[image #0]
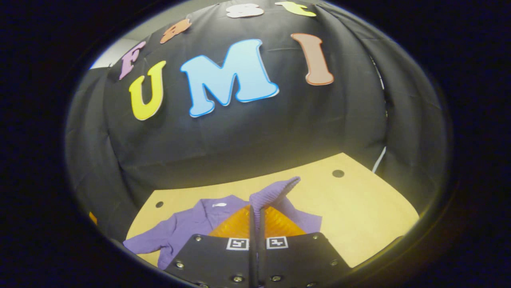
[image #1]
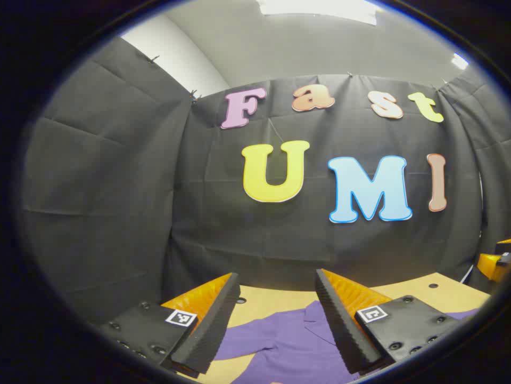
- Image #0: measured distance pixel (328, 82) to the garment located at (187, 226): 83.4 cm
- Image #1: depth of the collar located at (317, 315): 43.0 cm
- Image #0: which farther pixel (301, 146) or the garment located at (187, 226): pixel (301, 146)
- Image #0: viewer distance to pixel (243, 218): 10.5 cm
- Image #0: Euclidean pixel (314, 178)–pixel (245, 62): 56.8 cm
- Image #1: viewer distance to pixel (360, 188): 67.9 cm
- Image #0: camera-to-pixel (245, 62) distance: 36.6 cm
